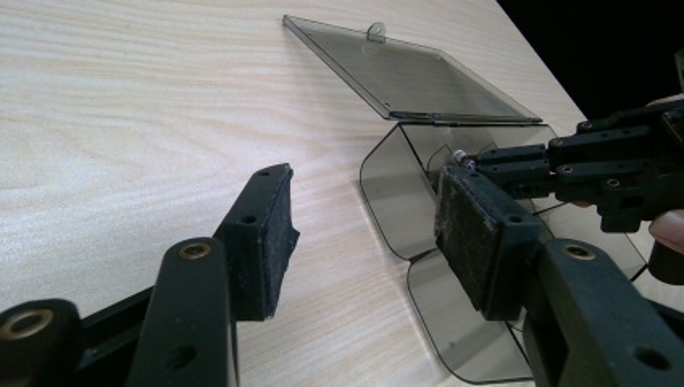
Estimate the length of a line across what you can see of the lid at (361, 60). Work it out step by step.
Actual span: about 15.1 cm
Endpoints: (287, 26), (495, 122)
Span in the image = sqrt((495 - 287)^2 + (122 - 26)^2) = 229 px
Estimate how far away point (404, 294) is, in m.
0.178
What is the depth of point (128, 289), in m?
0.118
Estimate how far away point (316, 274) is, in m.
0.158
